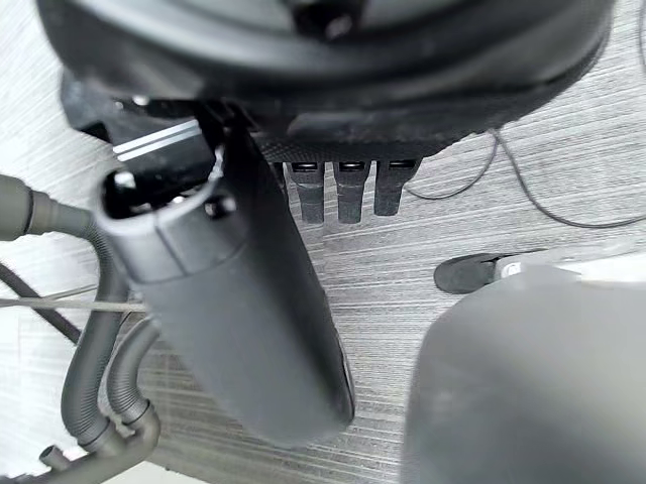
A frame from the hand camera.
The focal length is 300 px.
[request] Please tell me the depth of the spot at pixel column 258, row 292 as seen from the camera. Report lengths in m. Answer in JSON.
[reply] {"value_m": 0.060}
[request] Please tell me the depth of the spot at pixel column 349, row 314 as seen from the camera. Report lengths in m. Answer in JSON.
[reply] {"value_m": 0.668}
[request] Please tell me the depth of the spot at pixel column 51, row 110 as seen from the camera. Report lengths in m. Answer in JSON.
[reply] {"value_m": 1.238}
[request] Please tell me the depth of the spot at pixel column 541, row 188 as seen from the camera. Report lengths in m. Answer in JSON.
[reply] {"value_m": 0.506}
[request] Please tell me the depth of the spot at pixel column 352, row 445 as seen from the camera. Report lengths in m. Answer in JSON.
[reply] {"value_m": 0.648}
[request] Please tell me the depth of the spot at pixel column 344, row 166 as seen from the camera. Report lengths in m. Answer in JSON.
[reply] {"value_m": 0.131}
